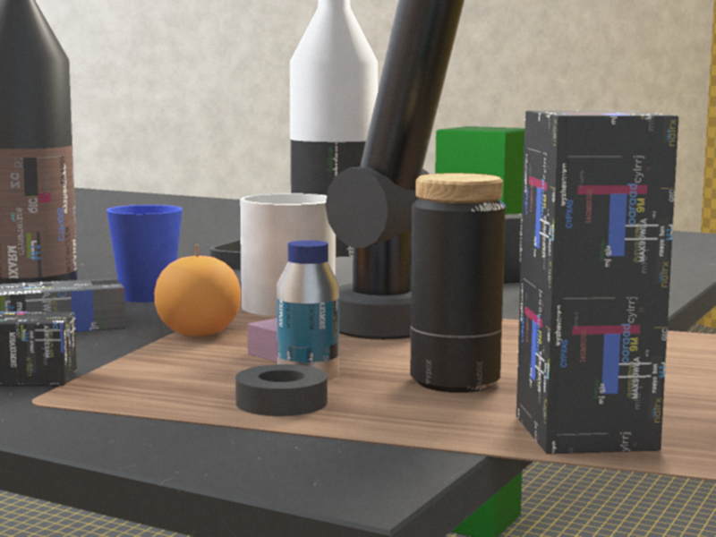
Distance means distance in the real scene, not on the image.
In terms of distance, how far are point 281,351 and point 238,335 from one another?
147 millimetres

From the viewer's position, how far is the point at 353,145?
1143mm

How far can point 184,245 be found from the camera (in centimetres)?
148.3

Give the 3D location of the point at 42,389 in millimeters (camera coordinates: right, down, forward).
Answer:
(-225, 87, 826)

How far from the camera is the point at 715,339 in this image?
985 millimetres

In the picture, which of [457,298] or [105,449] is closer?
[105,449]

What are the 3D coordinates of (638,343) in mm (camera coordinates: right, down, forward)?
(166, 44, 685)

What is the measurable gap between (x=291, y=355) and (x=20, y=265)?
32.2cm

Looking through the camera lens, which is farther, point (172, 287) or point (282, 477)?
point (172, 287)

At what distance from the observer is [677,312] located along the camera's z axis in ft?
3.62

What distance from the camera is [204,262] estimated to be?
967mm

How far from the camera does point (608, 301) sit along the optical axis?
2.225 feet

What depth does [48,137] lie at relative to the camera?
102.6 cm

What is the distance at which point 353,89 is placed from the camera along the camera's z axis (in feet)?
3.72

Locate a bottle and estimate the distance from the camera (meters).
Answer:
[308, 309], 0.835 meters

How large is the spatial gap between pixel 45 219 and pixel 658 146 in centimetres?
58.4

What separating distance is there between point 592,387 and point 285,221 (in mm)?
432

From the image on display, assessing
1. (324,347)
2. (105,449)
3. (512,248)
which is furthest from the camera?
(512,248)
